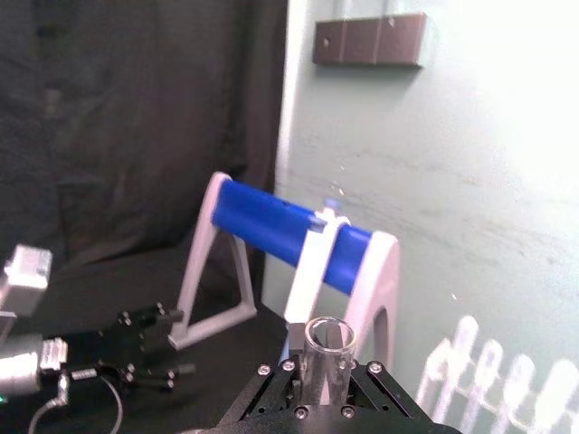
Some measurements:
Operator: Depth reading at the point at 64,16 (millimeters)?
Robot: 595 millimetres
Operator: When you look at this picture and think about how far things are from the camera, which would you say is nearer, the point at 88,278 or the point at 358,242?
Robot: The point at 358,242
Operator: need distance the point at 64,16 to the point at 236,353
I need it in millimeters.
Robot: 633 millimetres
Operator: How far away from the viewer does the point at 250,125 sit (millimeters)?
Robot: 898 millimetres
